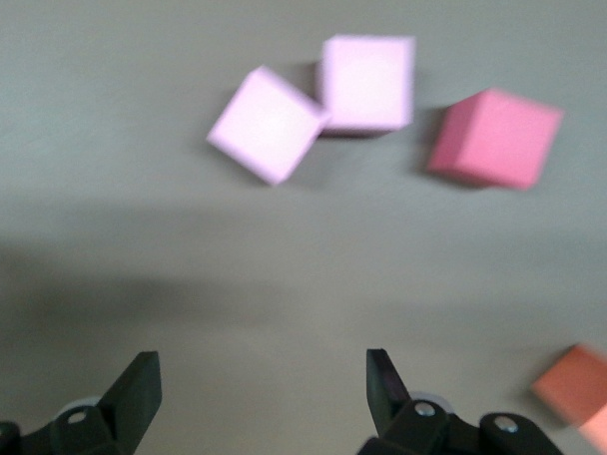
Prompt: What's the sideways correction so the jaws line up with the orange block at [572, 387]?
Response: right: 26.1 cm

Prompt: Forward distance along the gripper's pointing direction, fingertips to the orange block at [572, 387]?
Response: 15.8 cm

